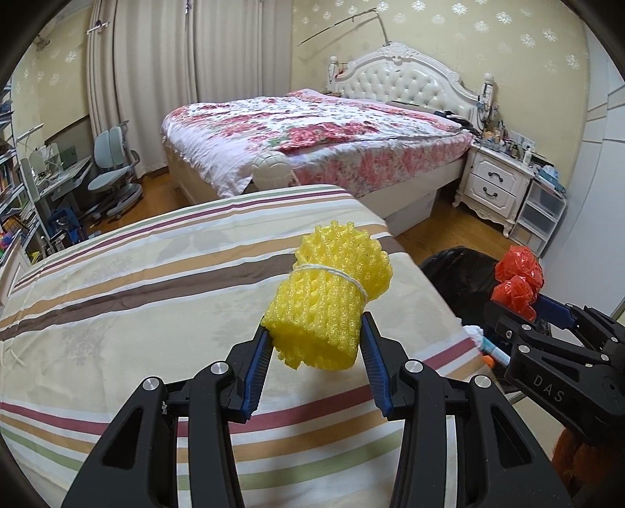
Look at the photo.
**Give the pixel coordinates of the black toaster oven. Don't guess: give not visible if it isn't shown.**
not visible

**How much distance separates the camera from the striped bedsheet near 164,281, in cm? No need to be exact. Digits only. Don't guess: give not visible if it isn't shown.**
22

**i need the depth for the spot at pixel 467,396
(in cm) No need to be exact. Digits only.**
6

